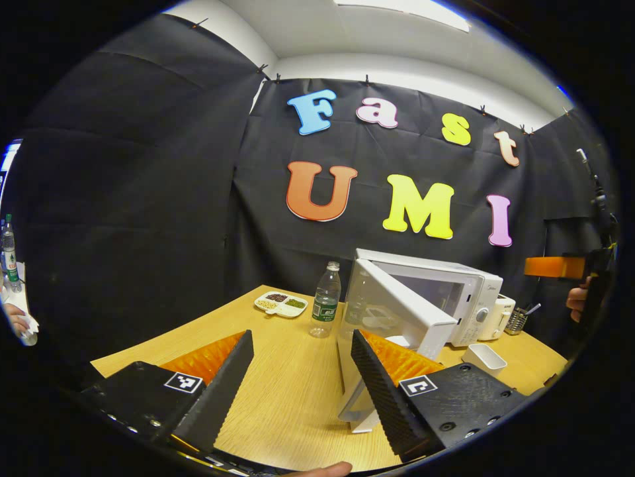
Q1. the spot at pixel column 234, row 132 vs the divided snack dish at column 282, row 303, which is further away
A1. The spot at pixel column 234, row 132

Q2. the spot at pixel column 292, row 228 vs the spot at pixel column 197, row 196, which is further away
A2. The spot at pixel column 292, row 228

Q3. the spot at pixel column 479, row 278 vs the spot at pixel column 299, row 223, which is further away
A3. The spot at pixel column 299, row 223

Q4. Estimate the distance that separates the spot at pixel column 299, row 223 and the divided snack dish at column 282, row 303.
A4. Approximately 15.6 inches

Q5. Is the separation between the spot at pixel column 158, row 327 and the camera under 50 inches? (yes/no)
A5. Yes

Q6. Report the depth value at the spot at pixel column 212, row 154.
A6. Approximately 28.2 inches

Q7. How far would I have to move to get from the spot at pixel column 212, row 154 to the spot at pixel column 234, row 132 in a straight line?
A7. Approximately 6.6 inches

